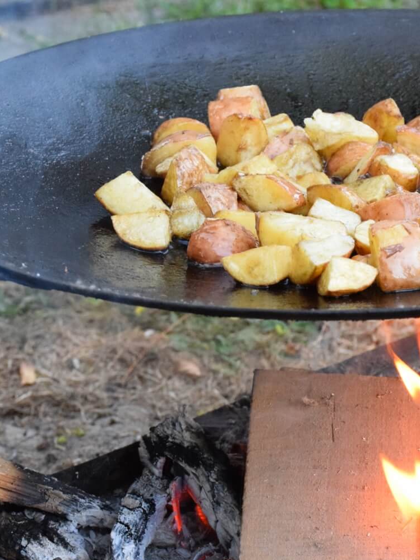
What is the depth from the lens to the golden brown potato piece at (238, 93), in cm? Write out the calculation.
Opposite edges: (218, 91), (270, 115)
Actual span across the view: about 3.8 cm
Span in the image = sqrt((270 - 218)^2 + (115 - 91)^2) = 57 px
Focal length: about 1680 px
Distance from the camera = focal length * actual span / span in the image = 1680 * 3.8 / 57 = 112.0 cm
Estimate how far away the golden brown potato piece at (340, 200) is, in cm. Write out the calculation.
Opposite edges: (306, 192), (367, 202)
Actual span across the view: about 3.7 cm
Span in the image = sqrt((367 - 306)^2 + (202 - 192)^2) = 62 px
Distance from the camera = focal length * actual span / span in the image = 1680 * 3.7 / 62 = 100.3 cm
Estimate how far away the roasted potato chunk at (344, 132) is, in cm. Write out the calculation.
Opposite edges: (307, 134), (378, 135)
Actual span across the view: about 4.7 cm
Span in the image = sqrt((378 - 307)^2 + (135 - 134)^2) = 71 px
Distance from the camera = focal length * actual span / span in the image = 1680 * 4.7 / 71 = 111.2 cm
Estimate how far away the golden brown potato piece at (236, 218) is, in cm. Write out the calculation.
Opposite edges: (215, 214), (256, 234)
Actual span across the view: about 2.7 cm
Span in the image = sqrt((256 - 215)^2 + (234 - 214)^2) = 46 px
Distance from the camera = focal length * actual span / span in the image = 1680 * 2.7 / 46 = 98.6 cm
